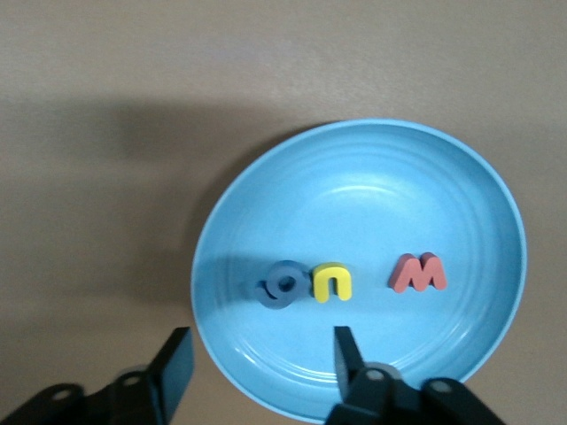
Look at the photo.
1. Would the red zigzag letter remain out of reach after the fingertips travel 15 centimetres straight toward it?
No
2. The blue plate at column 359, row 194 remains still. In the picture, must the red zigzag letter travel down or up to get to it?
Up
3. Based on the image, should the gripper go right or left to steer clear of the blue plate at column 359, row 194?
Left
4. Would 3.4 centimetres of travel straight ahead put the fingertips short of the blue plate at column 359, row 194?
Yes
